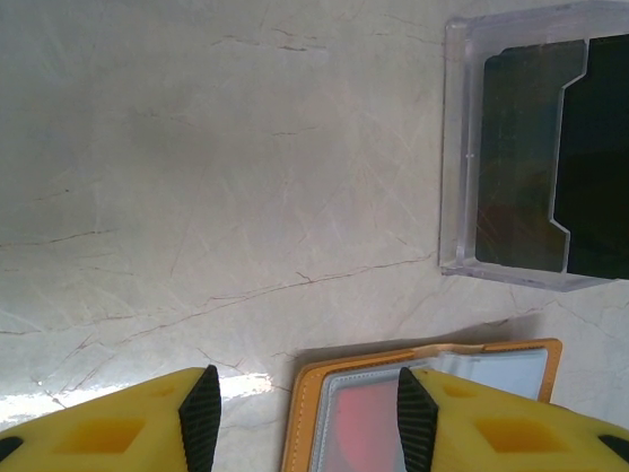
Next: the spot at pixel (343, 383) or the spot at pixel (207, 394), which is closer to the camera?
The spot at pixel (207, 394).

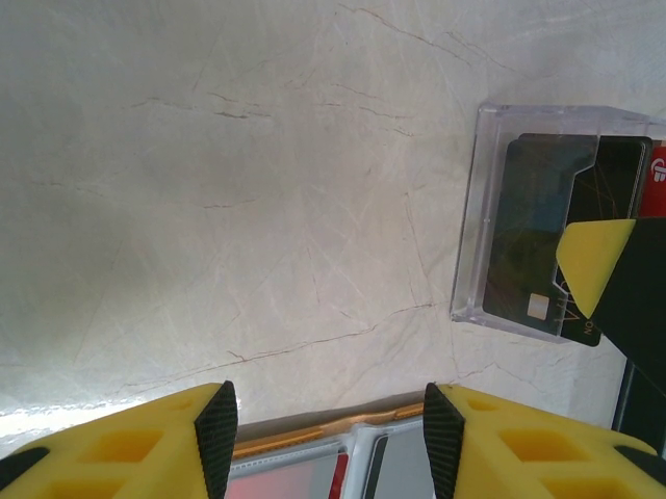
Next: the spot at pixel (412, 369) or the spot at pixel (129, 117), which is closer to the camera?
The spot at pixel (129, 117).

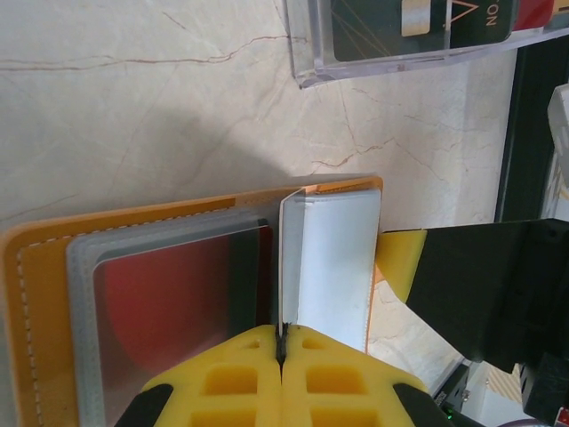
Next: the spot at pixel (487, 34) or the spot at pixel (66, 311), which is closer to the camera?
The spot at pixel (66, 311).

